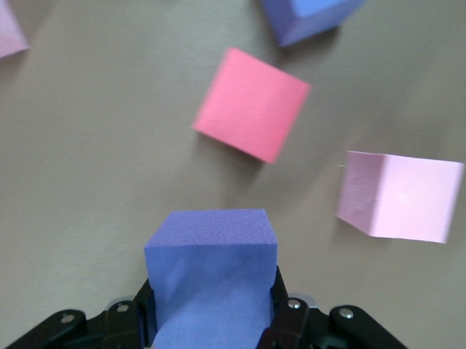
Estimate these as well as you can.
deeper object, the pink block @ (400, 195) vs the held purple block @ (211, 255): the pink block
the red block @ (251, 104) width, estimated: 6.1 centimetres
